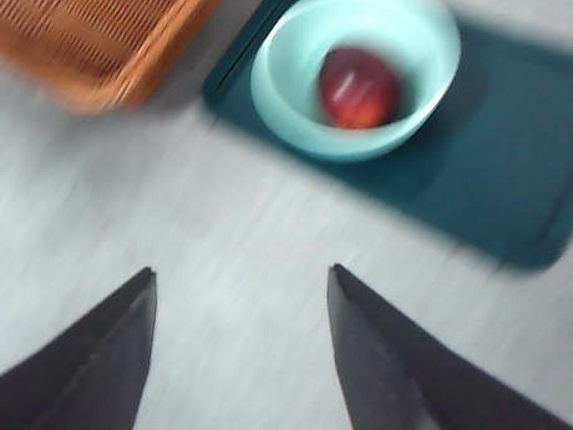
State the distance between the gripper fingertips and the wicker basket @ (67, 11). My estimate: 44.3 centimeters.
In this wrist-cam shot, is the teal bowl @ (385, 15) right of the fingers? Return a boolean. true
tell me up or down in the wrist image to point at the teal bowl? Shift up, then it points at the teal bowl.
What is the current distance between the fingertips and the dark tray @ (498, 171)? The fingertips are 28.2 centimeters from the dark tray.
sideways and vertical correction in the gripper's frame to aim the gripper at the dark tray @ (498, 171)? The gripper should go 16.2 centimeters to the right and 6.8 centimeters down.
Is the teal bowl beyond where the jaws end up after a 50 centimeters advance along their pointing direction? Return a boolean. false
